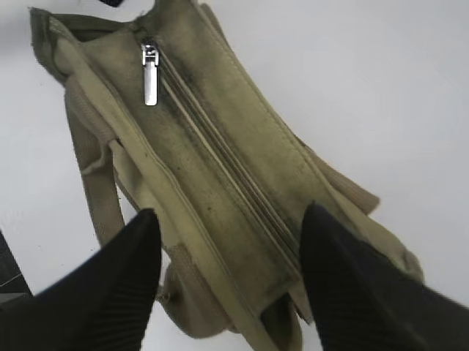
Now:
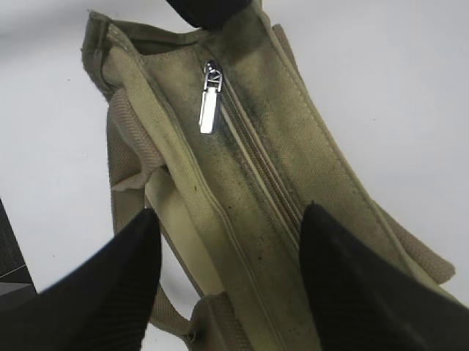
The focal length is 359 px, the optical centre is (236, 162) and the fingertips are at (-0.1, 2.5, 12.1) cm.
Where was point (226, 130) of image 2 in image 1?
[168, 100]
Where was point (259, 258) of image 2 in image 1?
[208, 208]
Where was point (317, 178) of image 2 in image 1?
[252, 129]
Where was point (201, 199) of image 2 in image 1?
[151, 164]
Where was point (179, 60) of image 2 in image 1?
[117, 41]
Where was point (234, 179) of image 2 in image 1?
[181, 143]
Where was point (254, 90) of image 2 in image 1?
[189, 60]
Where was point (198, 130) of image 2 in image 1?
[143, 103]
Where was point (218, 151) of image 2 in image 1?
[164, 119]
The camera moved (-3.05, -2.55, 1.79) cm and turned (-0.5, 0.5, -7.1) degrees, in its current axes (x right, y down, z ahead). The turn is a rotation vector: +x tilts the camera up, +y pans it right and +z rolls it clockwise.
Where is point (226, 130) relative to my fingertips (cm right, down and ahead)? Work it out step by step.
In image 1: (168, 100)
Lens distortion: small
Corrected for the turn = (168, 100) rotated by (0.5, -0.5, 7.1) degrees = (173, 89)
Parallax in x = 173 - 226 = -53 px
Pixels from centre = 173 - 236 = -63 px
Depth = (focal length * move right - pixels from centre * move ahead) / parallax = (359 * (-3.05) - (-63) * 1.79) / (-53) = (-1094.95 - (-112.77)) / (-53) = -982.18 / (-53) = 18.5 cm
Right of the camera = (x - centre x) * depth / focal length = (226 - 236) * 18.5 / 359 = -0.5 cm
Down from the camera = (y - centre y) * depth / focal length = (130 - 162) * 18.5 / 359 = -1.6 cm
Offset = (right, down, depth) - fingertips = (-0.5, -1.6, 18.5) - (-0.1, 2.5, 12.1) = (-0.4, -4.1, 6.4) cm
Between the fingers? no
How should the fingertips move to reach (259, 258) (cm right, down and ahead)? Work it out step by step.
In image 1: (208, 208)
Lens distortion: small
Corrected for the turn = (208, 208) rotated by (0.5, -0.5, 7.1) degrees = (200, 201)
Parallax in x = 200 - 259 = -59 px
Pixels from centre = 200 - 236 = -36 px
Depth = (focal length * move right - pixels from centre * move ahead) / parallax = (359 * (-3.05) - (-36) * 1.79) / (-59) = (-1094.95 - (-64.44)) / (-59) = -1030.51 / (-59) = 17.5 cm
Right of the camera = (x - centre x) * depth / focal length = (259 - 236) * 17.5 / 359 = 1.1 cm
Down from the camera = (y - centre y) * depth / focal length = (258 - 162) * 17.5 / 359 = 4.7 cm
Offset = (right, down, depth) - fingertips = (1.1, 4.7, 17.5) - (-0.1, 2.5, 12.1) = (1.2, 2.2, 5.4) cm
Between the fingers? no
